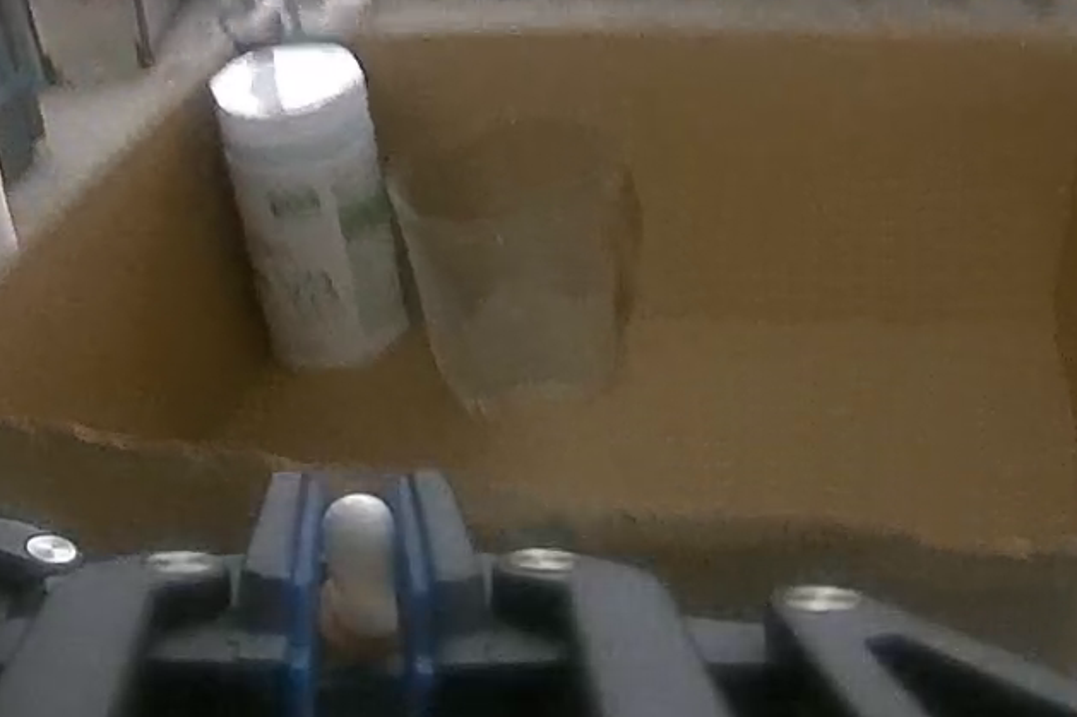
The white canister: how wide in cm?
5 centimeters

What is the length of the white canister at its widest or tallest, whichever is longer in cm?
12 centimeters

Tell me the distance from the viewpoint to the box @ <932, 365>. [cm]
42 centimeters

